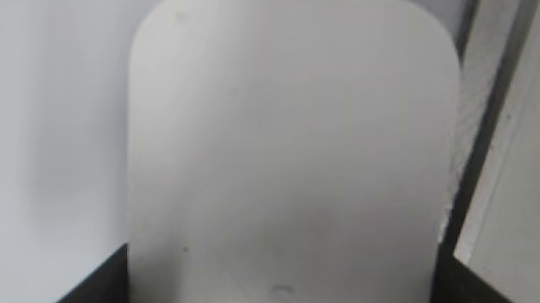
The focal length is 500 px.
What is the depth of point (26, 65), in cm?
12.0
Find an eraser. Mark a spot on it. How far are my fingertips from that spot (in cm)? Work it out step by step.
Where the fingertips would meet: at (275, 273), depth ≈ 12.1 cm
Eraser: at (288, 176), depth ≈ 9.3 cm
Forward = object depth - fingertip depth = 9.3 - 12.1 = -2.8 cm
Right of the fingertips ≈ 0.3 cm
Down from the fingertips ≈ -2.4 cm
Straight-line distance = √(forward² + right² + down²) = √((-2.8)² + 0.3² + (-2.4)²) = 3.7 cm
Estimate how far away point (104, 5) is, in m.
0.12
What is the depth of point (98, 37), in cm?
11.8
